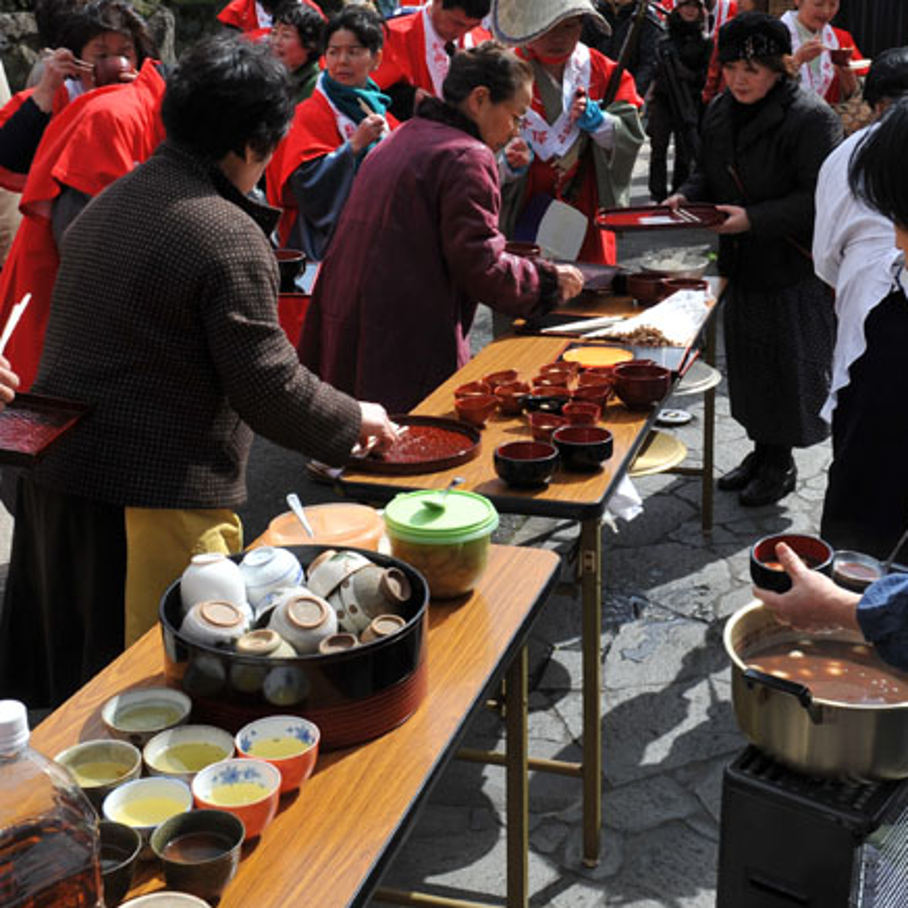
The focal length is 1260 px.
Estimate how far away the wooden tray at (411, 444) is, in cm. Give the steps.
Edge pixels: (357, 459), (472, 458)
Real size ≈ 27.6 cm
Apparent size = √((472 − 357)² + (459 − 458)²) = 115 px
Depth = focal length × real size / apparent size = 1260 × 27.6 / 115 = 302.4 cm
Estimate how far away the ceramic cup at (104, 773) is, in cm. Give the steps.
Edge pixels: (78, 788), (133, 744)
Real size ≈ 10.4 cm
Apparent size = √((133 − 78)² + (788 − 744)²) = 70 px
Depth = focal length × real size / apparent size = 1260 × 10.4 / 70 = 187.2 cm
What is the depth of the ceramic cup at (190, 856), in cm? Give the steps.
Edge pixels: (210, 809), (210, 904)
Real size ≈ 12.4 cm
Apparent size = 904 − 809 = 95 px
Depth = focal length × real size / apparent size = 1260 × 12.4 / 95 = 164.5 cm
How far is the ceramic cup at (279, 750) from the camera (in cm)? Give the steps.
Edge pixels: (234, 740), (320, 740)
Real size ≈ 12.9 cm
Apparent size = 320 − 234 = 86 px
Depth = focal length × real size / apparent size = 1260 × 12.9 / 86 = 189.0 cm
